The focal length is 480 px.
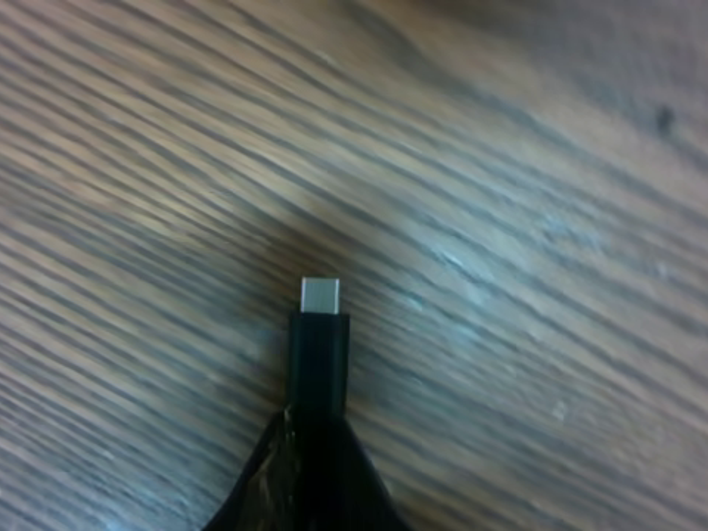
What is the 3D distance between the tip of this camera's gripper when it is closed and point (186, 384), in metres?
0.031

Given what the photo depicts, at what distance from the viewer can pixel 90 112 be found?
4.07 inches

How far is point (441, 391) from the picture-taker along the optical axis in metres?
0.103

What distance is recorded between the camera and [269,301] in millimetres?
102

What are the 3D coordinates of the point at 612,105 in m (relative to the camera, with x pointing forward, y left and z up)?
(0.109, -0.057, 0.036)

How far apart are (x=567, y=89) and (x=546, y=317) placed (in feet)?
0.167

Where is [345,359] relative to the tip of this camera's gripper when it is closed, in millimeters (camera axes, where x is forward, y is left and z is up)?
(2, -5, 15)

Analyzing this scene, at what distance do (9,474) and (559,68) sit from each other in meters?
0.149

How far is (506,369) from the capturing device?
0.104 m

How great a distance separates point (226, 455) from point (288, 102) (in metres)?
0.078

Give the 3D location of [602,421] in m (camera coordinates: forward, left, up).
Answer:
(0.104, -0.052, -0.033)

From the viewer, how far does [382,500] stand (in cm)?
6.2

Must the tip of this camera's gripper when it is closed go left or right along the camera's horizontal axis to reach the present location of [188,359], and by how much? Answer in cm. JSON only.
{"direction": "left", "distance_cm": 2.9}

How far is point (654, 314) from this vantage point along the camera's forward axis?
106mm

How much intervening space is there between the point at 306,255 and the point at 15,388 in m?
0.069

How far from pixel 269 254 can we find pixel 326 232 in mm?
13

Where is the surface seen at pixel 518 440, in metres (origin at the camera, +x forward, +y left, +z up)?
(0.103, -0.034, -0.037)

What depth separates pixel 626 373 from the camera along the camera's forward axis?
0.105m

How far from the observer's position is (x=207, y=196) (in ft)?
0.339

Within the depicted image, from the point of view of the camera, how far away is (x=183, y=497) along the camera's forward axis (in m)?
0.099

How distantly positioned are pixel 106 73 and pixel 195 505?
97 millimetres
